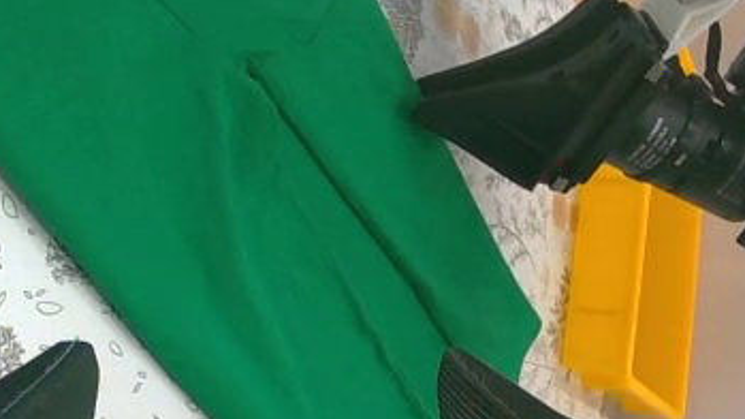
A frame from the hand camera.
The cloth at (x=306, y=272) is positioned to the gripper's right.
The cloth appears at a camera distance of 40.9 cm.
